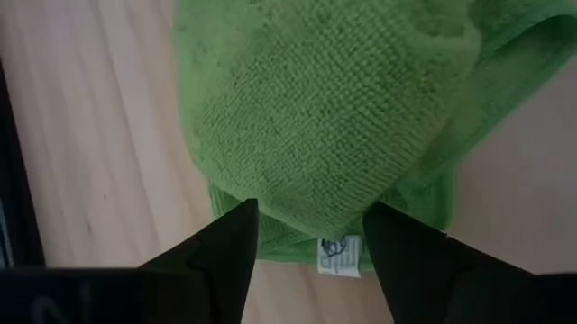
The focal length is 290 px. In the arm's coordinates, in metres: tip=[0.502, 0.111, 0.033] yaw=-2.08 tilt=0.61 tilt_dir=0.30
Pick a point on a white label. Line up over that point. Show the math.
White label: at (340, 255)
Where the gripper would land: (317, 215)
Error right in the picture ≈ 0.003 m
Error up in the picture ≈ -0.018 m
Picture right, in the arm's axes = (cos(yaw), sin(yaw)) = (cos(-2.08), sin(-2.08)) = (-0.487, -0.873)
Picture up, in the arm's axes = (-sin(yaw), cos(yaw)) = (0.873, -0.487)
Move = error right * picture right + error up * picture up = 0.003 * (-0.487, -0.873) + (-0.018) * (0.873, -0.487) = (-0.017, 0.006) m
Goal = tip + move = (0.502, 0.111) + (-0.017, 0.006) = (0.485, 0.117) m
Distance to move = sqrt((-0.017)^2 + 0.006^2) = 0.018 m
Lined up before moving (within 0.02 m)? 0.018 < 0.02, so yes
